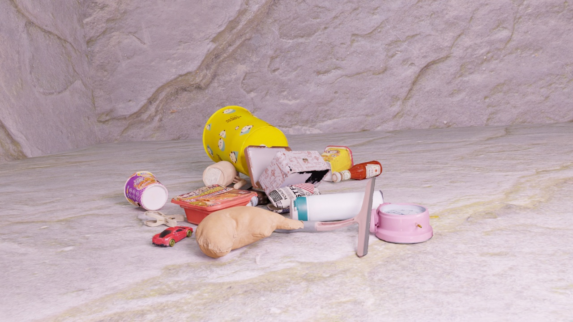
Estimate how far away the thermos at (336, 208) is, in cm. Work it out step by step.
Edge pixels: (290, 208), (383, 202)
Real span across the line of sight ~ 22.6 cm
Apparent span = sqrt((383 - 290)**2 + (208 - 202)**2) = 93 px
Focal length ~ 410 px
Distance = focal length * real span / apparent span = 410 * 22.6 / 93 = 99.6 cm
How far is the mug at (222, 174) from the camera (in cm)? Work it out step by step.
Edge pixels: (202, 177), (246, 181)
Real span across the line of sight ~ 14.1 cm
Apparent span = sqrt((246 - 202)**2 + (181 - 177)**2) = 44 px
Distance = focal length * real span / apparent span = 410 * 14.1 / 44 = 131.4 cm
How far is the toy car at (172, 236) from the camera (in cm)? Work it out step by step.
Edge pixels: (155, 245), (189, 226)
Real span across the line of sight ~ 8.6 cm
Apparent span = sqrt((189 - 155)**2 + (245 - 226)**2) = 39 px
Distance = focal length * real span / apparent span = 410 * 8.6 / 39 = 90.4 cm
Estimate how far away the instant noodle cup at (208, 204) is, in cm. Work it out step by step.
Edge pixels: (187, 220), (256, 193)
Real span across the line of sight ~ 19.1 cm
Apparent span = sqrt((256 - 187)**2 + (220 - 193)**2) = 74 px
Distance = focal length * real span / apparent span = 410 * 19.1 / 74 = 105.8 cm
